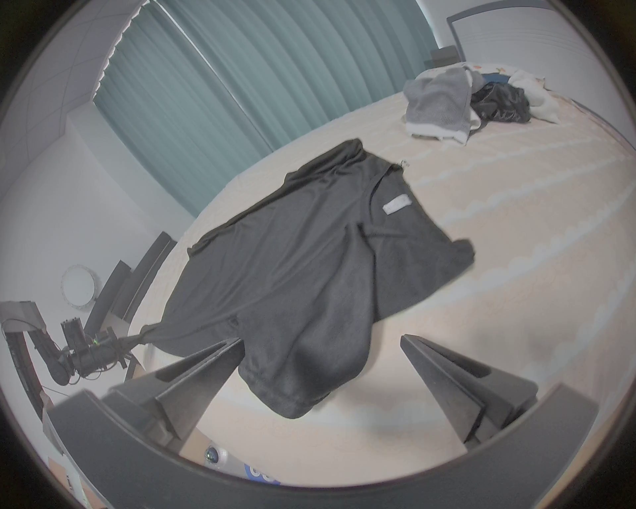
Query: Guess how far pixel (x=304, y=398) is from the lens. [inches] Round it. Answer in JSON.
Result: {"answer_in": 4}
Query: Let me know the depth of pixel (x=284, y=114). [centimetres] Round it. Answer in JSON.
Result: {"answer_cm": 118}
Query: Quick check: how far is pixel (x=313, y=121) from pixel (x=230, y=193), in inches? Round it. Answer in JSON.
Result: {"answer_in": 37}
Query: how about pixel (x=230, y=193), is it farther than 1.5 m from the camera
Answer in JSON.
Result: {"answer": false}
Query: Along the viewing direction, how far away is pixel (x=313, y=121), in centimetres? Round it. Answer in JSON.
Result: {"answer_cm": 120}
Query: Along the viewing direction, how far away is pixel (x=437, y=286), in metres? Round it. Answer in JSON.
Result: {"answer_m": 0.11}
